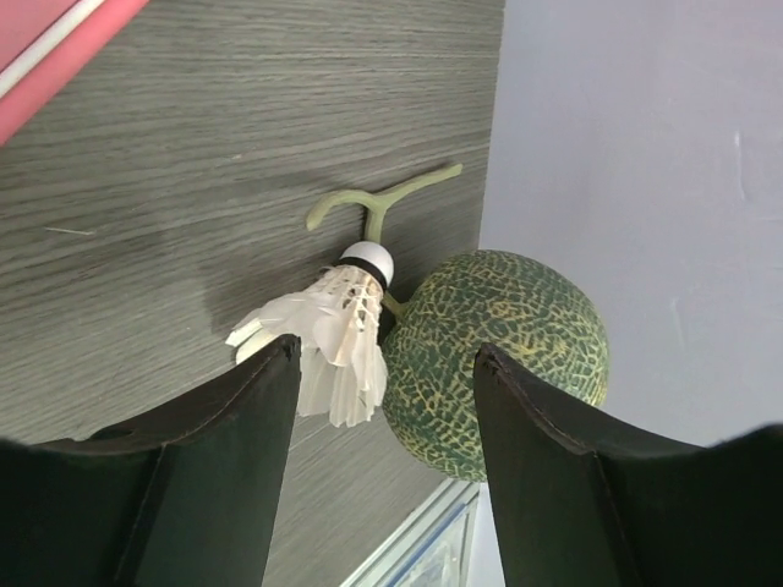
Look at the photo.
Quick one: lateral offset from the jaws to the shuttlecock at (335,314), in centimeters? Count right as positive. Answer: -2.0
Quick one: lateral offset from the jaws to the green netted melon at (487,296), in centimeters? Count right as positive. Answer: 4.5
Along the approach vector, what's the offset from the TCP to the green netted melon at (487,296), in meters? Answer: 0.055
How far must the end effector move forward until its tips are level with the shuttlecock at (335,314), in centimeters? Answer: 3.1
